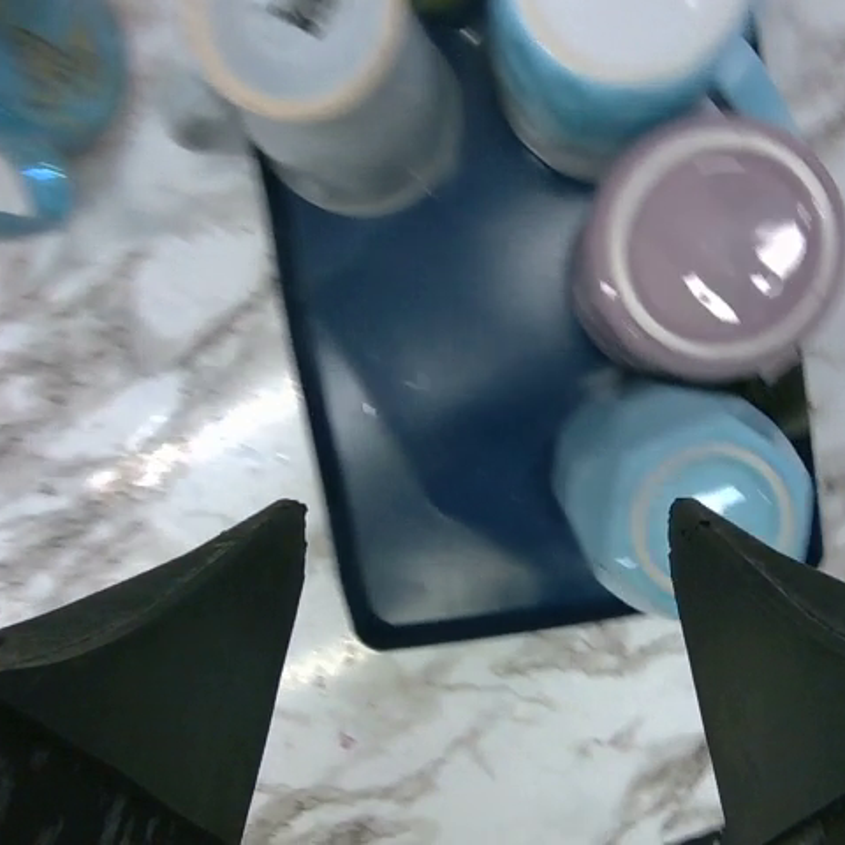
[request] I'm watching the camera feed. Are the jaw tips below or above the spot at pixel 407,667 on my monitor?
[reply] Above
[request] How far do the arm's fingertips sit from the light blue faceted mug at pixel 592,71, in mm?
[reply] Approximately 143 mm
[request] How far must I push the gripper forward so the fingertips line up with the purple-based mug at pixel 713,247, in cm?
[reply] Approximately 10.1 cm
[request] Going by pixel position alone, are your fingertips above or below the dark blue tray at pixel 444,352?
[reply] Below
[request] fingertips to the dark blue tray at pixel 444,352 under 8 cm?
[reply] Nope
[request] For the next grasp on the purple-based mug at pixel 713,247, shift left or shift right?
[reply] Right
